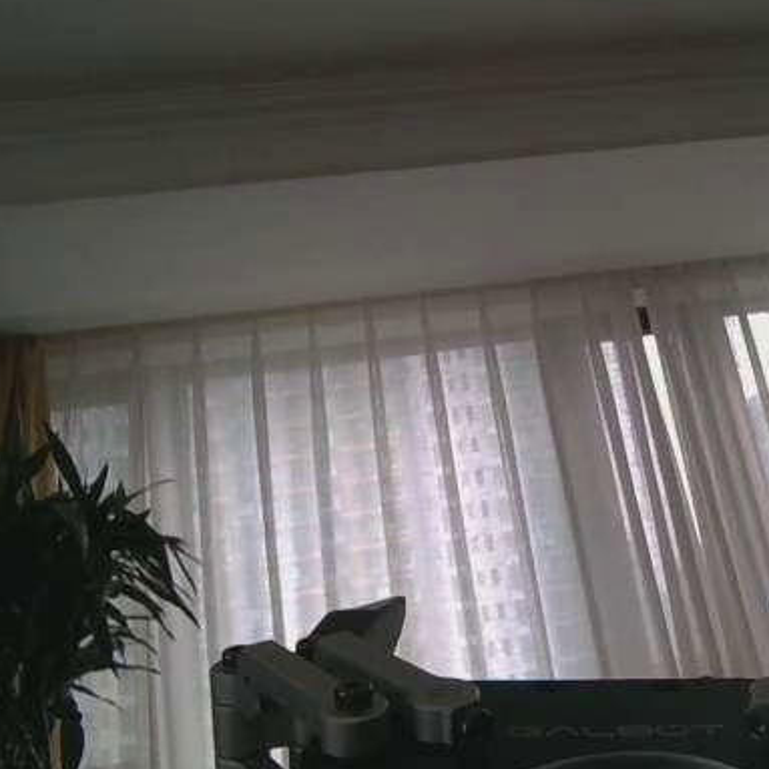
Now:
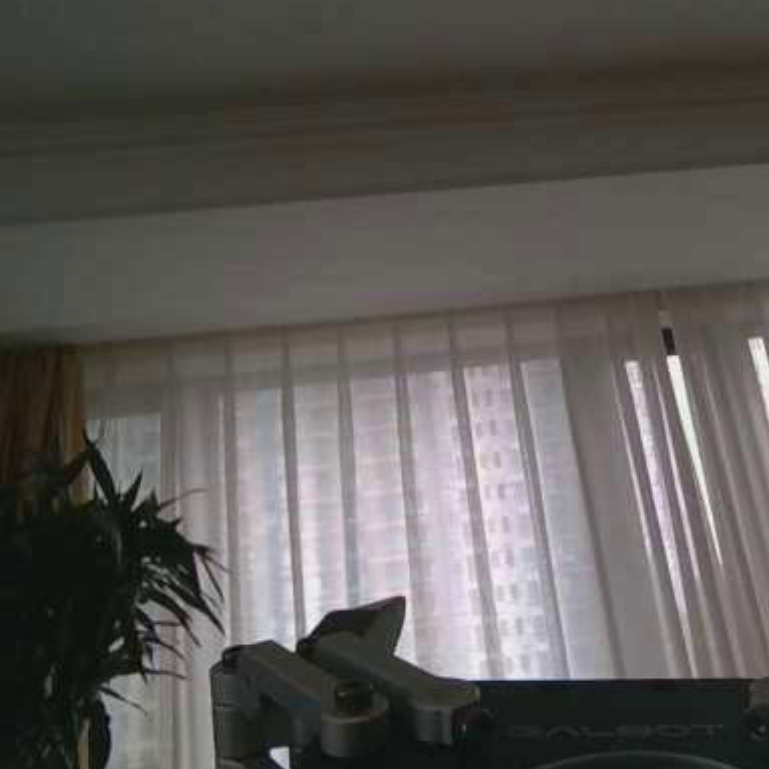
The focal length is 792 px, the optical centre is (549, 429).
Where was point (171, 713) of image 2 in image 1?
[147, 708]
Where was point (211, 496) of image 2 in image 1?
[182, 487]
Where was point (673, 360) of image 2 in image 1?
[649, 340]
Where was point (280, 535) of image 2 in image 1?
[255, 525]
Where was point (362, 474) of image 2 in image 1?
[337, 462]
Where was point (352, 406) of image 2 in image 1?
[325, 393]
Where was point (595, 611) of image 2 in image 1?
[575, 593]
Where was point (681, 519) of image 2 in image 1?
[660, 500]
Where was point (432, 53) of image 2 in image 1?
[398, 27]
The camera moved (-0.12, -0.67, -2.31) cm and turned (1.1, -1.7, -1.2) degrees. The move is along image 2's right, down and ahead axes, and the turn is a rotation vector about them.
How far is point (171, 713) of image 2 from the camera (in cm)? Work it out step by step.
Match in image 1: (147, 708)
Lens distortion: small
With the camera's turn undone = (147, 708) rotated by (-1.1, 1.7, 1.2) degrees = (168, 713)
Shift in x = 168 − 171 = -3 px, too small to triangulate
Estimated depth ≈ 232.0 cm
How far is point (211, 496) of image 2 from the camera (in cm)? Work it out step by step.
Match in image 1: (182, 487)
Lens distortion: small
With the camera's turn undone = (182, 487) rotated by (-1.1, 1.7, 1.2) degrees = (208, 494)
Shift in x = 208 − 211 = -3 px, too small to triangulate
Estimated depth ≈ 252.6 cm
